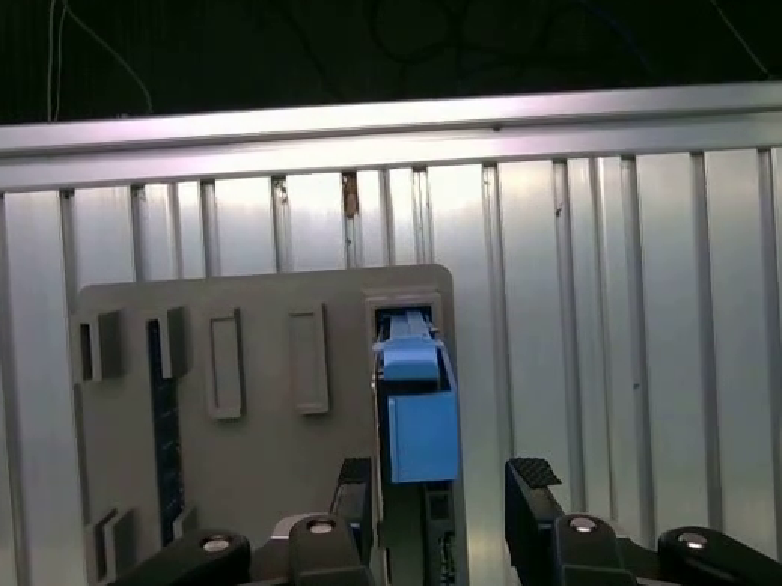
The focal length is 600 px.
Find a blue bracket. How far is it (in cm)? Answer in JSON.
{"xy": [416, 377], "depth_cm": 17.6}
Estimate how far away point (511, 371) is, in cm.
34.3
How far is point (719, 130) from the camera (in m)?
0.342
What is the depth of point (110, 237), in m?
0.337
